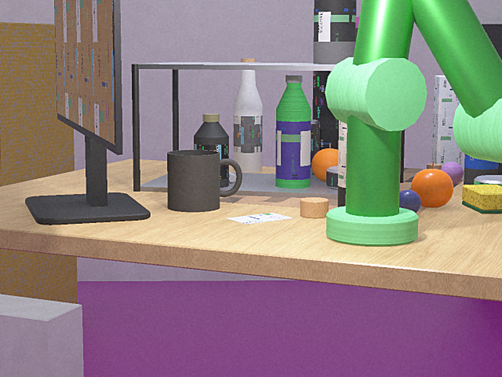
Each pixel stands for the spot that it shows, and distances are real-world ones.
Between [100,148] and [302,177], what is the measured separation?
389mm

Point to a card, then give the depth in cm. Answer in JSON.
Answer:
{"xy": [259, 218], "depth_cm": 141.3}

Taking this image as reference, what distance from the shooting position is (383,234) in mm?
1217

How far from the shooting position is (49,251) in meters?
1.306

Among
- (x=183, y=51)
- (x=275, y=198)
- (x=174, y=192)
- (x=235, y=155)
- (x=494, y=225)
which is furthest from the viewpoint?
(x=183, y=51)

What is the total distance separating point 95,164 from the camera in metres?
1.448

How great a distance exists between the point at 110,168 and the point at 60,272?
2090 millimetres

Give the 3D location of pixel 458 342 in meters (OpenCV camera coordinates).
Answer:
(0.806, 0.596, 3.660)

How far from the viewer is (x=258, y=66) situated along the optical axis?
62.81 inches

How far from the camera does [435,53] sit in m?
1.222

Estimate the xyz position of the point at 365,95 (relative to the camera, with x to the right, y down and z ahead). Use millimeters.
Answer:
(144, -117, 1185)

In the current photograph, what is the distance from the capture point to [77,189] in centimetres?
169.5

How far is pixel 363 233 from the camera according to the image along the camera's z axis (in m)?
1.219

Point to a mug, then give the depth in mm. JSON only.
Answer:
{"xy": [197, 180], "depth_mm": 1462}

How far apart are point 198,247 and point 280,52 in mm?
3315

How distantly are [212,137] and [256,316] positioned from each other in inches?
95.58

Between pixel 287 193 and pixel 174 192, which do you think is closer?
pixel 174 192

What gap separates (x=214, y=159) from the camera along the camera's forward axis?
147.4cm

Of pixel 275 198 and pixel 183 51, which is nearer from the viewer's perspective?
pixel 275 198
